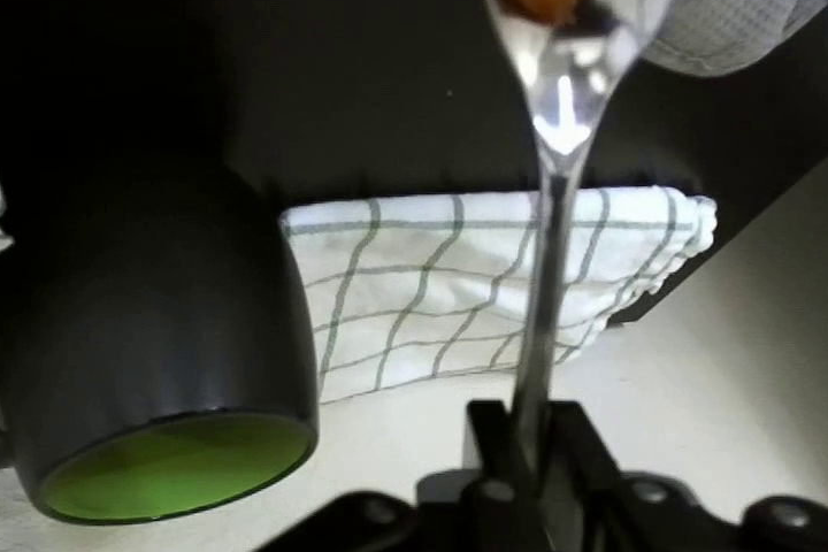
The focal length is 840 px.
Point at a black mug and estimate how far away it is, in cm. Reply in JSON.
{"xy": [139, 300], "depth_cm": 23.0}
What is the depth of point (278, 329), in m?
0.252
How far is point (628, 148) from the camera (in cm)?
37.1
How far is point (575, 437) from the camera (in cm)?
15.0
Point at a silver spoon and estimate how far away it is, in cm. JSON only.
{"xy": [574, 59], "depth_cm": 13.5}
